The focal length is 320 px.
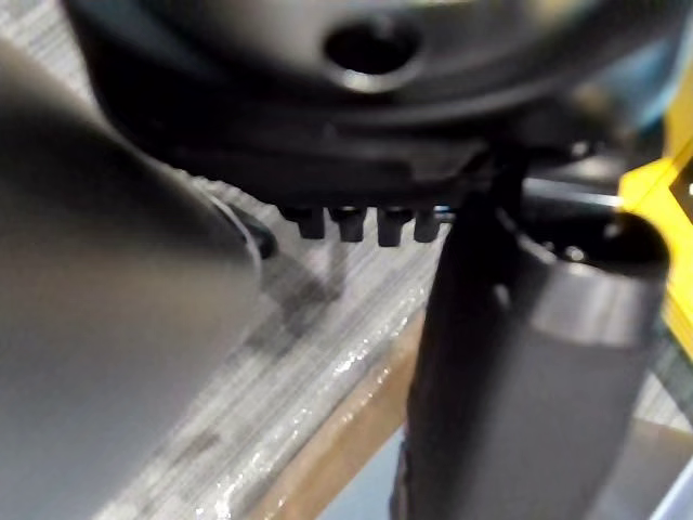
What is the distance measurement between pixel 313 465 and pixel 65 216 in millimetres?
512

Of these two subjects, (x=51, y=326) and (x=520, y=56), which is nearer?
(x=520, y=56)

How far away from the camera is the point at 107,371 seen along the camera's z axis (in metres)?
0.08

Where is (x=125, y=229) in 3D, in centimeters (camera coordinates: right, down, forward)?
(-6.6, -1.3, 9.1)

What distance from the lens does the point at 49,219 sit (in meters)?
0.07

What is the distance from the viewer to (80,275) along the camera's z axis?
0.08m

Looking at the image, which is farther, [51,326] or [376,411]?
[376,411]

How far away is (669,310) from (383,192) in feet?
2.53

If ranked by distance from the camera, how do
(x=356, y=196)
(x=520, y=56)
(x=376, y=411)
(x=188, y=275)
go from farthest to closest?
(x=376, y=411), (x=188, y=275), (x=356, y=196), (x=520, y=56)

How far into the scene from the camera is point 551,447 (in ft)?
0.16

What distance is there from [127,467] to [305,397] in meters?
0.54

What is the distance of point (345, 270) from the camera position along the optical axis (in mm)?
607

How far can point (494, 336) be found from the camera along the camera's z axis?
0.151ft

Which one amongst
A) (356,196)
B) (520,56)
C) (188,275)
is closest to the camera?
(520,56)

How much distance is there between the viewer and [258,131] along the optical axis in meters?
0.05

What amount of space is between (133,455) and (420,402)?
10.1 cm

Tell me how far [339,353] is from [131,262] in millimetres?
550

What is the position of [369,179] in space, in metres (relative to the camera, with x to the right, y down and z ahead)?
(0.001, -0.017, 0.058)

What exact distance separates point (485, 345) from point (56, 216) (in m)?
0.09

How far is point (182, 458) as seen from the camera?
0.57 metres

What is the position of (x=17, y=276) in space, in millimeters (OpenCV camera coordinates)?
(-68, 0, 63)

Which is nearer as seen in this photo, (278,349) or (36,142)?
(36,142)

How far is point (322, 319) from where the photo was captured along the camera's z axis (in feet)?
1.99
